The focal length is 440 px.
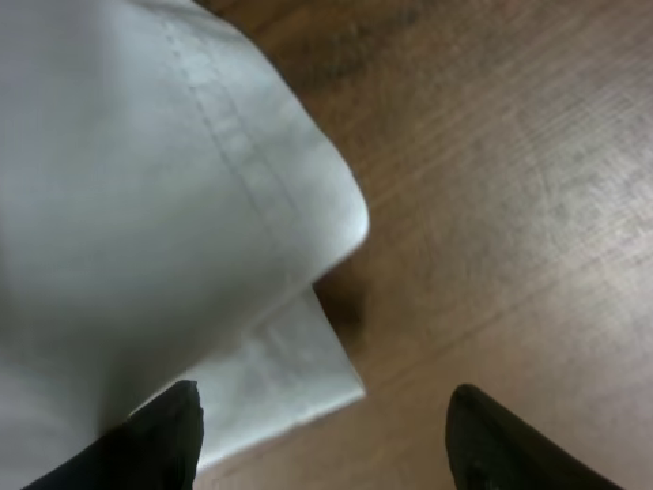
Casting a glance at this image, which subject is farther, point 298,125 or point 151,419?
point 298,125

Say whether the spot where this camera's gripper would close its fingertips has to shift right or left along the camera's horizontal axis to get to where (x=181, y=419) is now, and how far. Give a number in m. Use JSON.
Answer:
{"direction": "left", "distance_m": 0.026}

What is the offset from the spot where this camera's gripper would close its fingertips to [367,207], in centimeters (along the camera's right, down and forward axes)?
(1.1, -4.4, 1.3)

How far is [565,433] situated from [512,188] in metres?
0.082

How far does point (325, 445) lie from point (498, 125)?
0.338 ft

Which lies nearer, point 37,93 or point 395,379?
point 37,93

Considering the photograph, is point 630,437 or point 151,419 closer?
point 151,419

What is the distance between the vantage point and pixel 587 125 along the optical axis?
0.102 m

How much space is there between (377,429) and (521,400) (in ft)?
0.143

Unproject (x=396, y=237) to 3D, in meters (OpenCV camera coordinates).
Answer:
(0.018, -0.002, 0.111)

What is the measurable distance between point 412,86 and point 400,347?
68mm

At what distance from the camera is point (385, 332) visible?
0.121 meters

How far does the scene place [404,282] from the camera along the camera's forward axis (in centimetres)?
11.6

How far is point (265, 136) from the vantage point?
0.330 ft

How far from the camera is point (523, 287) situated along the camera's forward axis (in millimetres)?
117

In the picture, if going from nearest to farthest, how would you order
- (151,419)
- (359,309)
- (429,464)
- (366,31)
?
(151,419) < (366,31) < (359,309) < (429,464)

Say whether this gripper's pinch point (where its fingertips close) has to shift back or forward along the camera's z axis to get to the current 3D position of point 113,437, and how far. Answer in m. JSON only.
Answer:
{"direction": "back", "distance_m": 0.028}

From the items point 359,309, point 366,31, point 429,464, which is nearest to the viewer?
point 366,31

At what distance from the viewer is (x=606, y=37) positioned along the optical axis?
0.314 feet

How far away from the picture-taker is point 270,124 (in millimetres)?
100

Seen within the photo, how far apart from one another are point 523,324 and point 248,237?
0.255 ft

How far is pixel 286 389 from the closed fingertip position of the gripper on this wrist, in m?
0.034

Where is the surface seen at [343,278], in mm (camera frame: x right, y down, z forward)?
(4, 9, 115)

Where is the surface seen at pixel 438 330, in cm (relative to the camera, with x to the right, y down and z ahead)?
(3.1, 2.3, 12.1)

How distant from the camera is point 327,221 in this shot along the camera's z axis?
0.355 ft

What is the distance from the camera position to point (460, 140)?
0.103 meters

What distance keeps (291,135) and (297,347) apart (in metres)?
0.057
